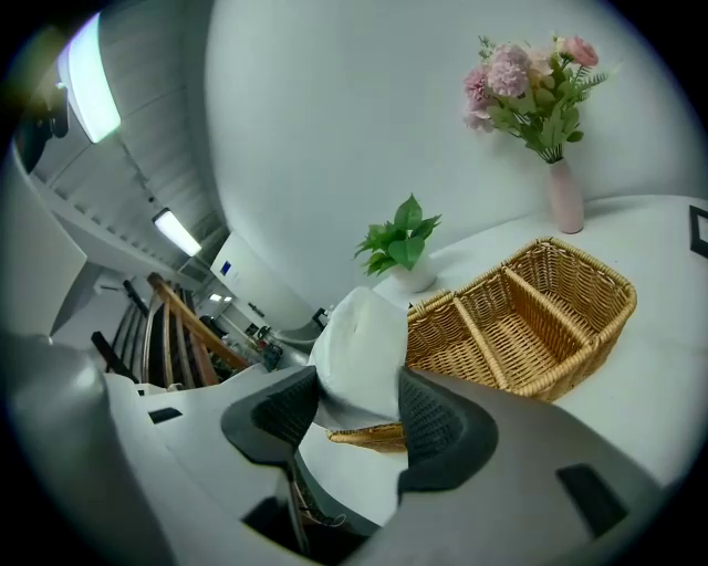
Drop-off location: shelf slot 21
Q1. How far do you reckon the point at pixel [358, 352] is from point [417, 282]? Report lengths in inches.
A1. 12.1 in

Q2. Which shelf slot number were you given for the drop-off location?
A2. Shelf slot 21

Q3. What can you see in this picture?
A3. I see my gripper holding a soft-looking white item by a divided wicker basket on a white table, with a small potted plant and a pink vase of flowers behind it.

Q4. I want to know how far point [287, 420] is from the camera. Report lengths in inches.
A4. 2.5 in

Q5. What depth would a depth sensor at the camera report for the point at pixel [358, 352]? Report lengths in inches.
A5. 3.7 in

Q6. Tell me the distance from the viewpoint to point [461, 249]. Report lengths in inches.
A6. 15.2 in

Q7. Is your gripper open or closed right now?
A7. It is closed around a white item.

